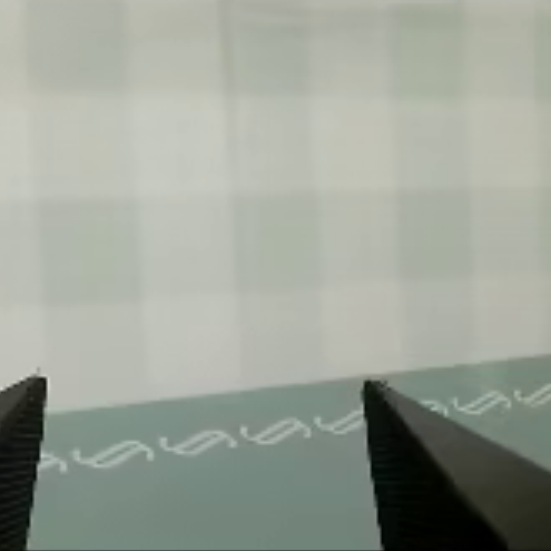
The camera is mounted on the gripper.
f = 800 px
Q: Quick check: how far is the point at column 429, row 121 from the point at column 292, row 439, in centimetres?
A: 15.4
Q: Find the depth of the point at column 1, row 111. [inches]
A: 11.5
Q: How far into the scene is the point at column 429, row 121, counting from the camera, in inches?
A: 14.5
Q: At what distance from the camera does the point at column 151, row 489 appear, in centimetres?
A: 31.9
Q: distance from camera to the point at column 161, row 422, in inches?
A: 12.6
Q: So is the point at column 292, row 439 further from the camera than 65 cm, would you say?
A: Nope.
